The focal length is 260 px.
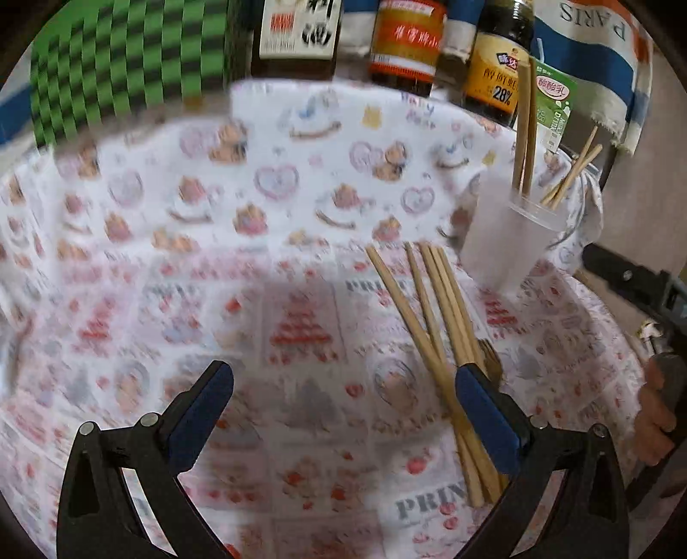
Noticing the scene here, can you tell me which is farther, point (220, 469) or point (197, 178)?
point (197, 178)

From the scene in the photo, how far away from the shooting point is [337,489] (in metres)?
0.107

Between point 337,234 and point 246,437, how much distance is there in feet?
0.627

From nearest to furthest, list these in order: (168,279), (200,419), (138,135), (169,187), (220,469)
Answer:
(200,419), (220,469), (138,135), (169,187), (168,279)

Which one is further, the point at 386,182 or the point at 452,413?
the point at 386,182

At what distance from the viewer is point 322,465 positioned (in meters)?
0.116

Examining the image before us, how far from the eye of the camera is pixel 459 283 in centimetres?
23.7

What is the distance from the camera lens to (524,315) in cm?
21.6

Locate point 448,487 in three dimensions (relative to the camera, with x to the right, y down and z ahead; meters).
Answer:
(0.061, 0.114, 0.109)

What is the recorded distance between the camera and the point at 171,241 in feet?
0.678

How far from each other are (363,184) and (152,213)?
7.38 inches

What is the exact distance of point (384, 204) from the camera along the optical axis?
235 millimetres

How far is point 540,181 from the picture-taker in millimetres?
239

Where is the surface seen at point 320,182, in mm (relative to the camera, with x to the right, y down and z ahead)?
(-18, -87, 206)

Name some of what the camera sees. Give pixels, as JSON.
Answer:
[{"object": "green checked box", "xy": [125, 56]}, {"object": "clear plastic cup", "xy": [508, 239]}]

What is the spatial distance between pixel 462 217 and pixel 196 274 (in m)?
0.274

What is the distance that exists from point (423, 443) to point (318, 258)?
0.562 feet

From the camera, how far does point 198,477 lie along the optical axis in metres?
0.098
